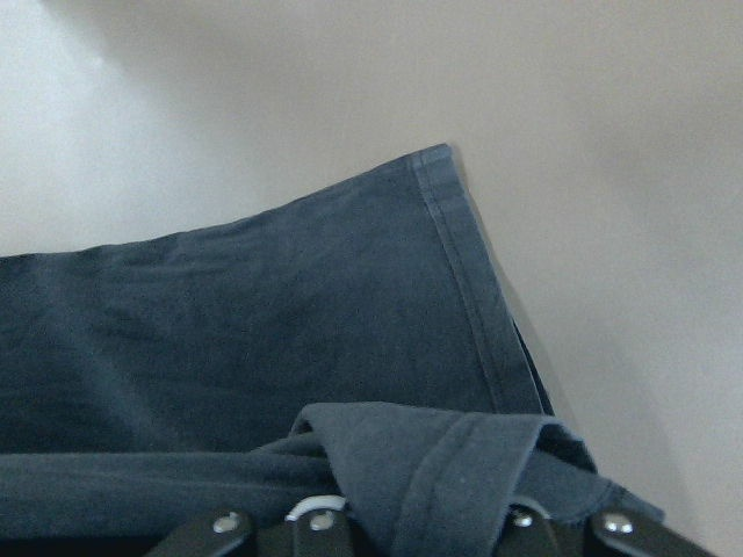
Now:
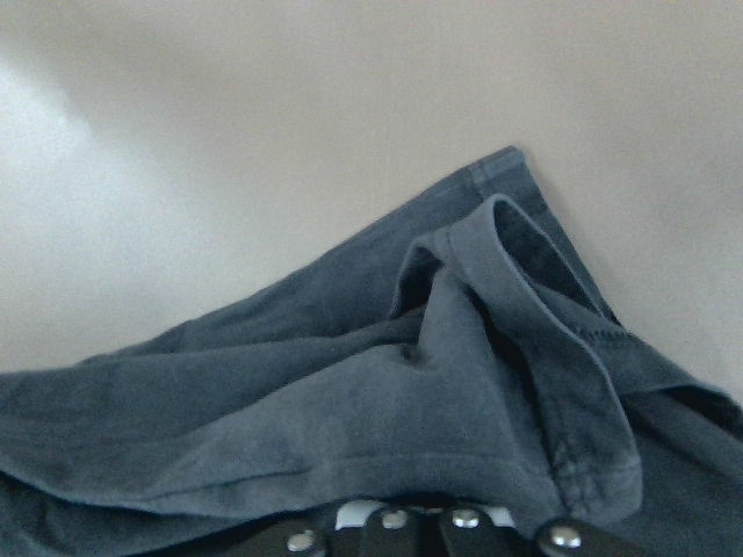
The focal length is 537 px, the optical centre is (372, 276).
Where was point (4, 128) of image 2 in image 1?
[53, 61]
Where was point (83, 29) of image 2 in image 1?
out of view
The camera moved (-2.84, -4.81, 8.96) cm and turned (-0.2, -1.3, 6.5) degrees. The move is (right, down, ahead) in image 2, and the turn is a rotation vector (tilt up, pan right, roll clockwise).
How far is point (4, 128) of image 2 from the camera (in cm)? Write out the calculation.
In image 1: (53, 61)
Lens distortion: small
Without the rotation = (53, 61) rotated by (0.2, 1.3, -6.5) degrees = (47, 98)
Shift in x = 47 - 4 = 43 px
Pixels from centre = 47 - 372 = -325 px
Depth = (focal length * move right - pixels from centre * move ahead) / shift = (537 * (-2.84) - (-325) * 8.96) / 43 = (-1525.08 - (-2912)) / 43 = 1386.92 / 43 = 32.3 cm
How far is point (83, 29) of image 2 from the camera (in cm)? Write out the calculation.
In image 1: out of view, so can't triangulate
Estimated depth ~ 34.3 cm
